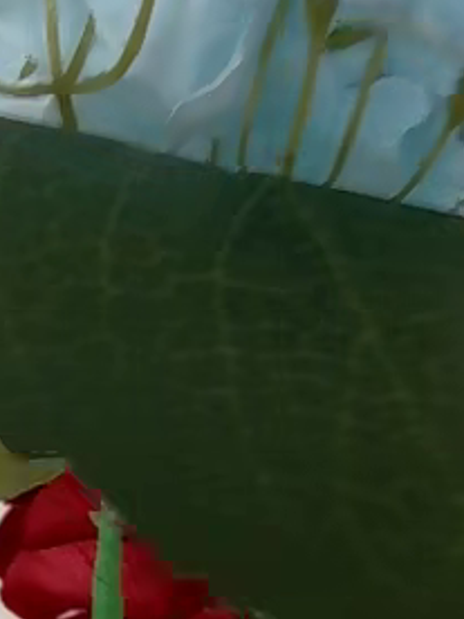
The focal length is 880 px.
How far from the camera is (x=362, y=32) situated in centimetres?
15.1

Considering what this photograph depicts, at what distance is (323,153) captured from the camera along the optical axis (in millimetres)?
161

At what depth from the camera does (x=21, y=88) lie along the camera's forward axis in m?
0.171

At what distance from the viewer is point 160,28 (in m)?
0.157

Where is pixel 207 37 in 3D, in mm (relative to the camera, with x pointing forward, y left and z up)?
(153, 4, 44)

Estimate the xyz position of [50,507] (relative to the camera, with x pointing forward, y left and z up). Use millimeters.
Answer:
(188, 40, -43)

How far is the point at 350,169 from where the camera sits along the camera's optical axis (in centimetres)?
16.1

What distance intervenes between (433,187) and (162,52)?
5.2cm

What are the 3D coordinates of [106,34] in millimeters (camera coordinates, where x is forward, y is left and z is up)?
(165, 22, 48)

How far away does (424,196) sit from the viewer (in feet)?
0.525

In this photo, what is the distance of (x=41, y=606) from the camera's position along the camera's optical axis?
200mm

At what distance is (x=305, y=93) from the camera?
0.154 meters

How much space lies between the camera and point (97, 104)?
16.9 centimetres
